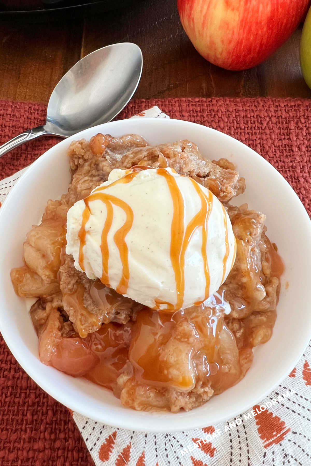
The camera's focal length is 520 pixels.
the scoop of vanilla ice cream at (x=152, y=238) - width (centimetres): 6.2
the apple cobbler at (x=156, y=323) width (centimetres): 11.2
